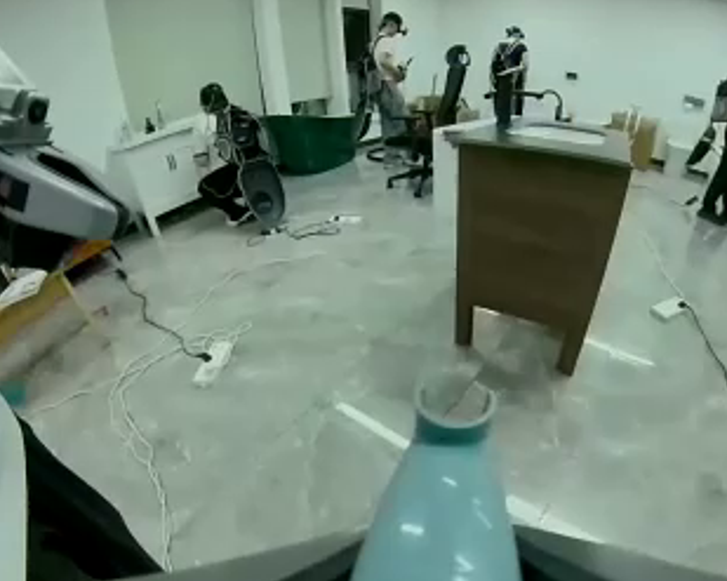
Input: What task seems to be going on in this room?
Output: People wearing head-mounted gear and backpack-like equipment seem to be working at different stations, perhaps recording demonstrations.
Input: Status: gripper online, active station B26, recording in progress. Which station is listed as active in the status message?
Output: Station B26
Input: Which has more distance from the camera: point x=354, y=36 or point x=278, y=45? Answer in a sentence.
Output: That's point x=354, y=36.
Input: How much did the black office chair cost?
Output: The photo can't show what the chair cost, so I can't tell.
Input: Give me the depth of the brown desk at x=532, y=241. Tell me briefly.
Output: About 0.95 metres.
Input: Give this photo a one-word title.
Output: Workroom
